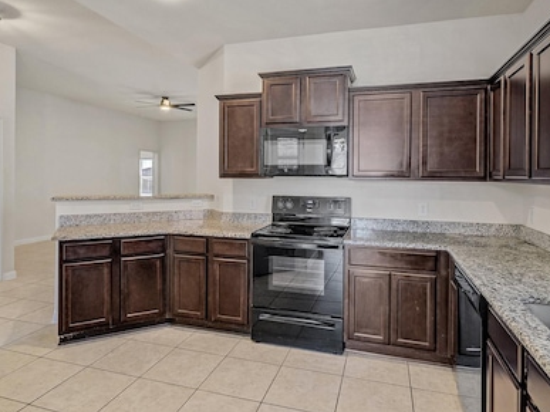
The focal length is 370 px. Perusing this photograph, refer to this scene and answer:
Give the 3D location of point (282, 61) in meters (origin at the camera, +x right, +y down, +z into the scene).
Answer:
(0.07, -1.50, 3.66)

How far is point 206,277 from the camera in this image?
3.28 metres

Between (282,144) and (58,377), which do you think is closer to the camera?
(58,377)

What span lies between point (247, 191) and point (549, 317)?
9.08 feet

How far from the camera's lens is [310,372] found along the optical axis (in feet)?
8.89

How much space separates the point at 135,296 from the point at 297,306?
1415mm

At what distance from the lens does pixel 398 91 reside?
3014 millimetres

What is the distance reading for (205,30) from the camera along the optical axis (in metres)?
3.36

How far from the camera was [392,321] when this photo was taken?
2857 mm

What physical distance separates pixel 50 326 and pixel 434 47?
14.2ft

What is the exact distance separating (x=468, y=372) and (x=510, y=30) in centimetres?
277

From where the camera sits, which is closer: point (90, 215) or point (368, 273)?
point (368, 273)

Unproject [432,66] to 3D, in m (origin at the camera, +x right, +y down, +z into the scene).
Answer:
(1.44, -1.29, 3.25)

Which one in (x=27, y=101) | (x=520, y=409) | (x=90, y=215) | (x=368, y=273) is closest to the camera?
(x=520, y=409)

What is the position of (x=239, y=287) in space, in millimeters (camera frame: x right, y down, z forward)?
(-306, 686, 3206)

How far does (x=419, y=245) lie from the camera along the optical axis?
280cm

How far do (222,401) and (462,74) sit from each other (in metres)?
3.22

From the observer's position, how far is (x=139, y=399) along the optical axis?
2.36 meters

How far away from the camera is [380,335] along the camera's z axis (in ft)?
9.53

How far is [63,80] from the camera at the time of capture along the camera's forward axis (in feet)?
18.9

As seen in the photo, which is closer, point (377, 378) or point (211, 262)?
point (377, 378)

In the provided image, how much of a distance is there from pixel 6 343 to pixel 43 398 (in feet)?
3.45

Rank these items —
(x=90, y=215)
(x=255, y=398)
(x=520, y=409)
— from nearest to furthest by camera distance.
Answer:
(x=520, y=409) < (x=255, y=398) < (x=90, y=215)
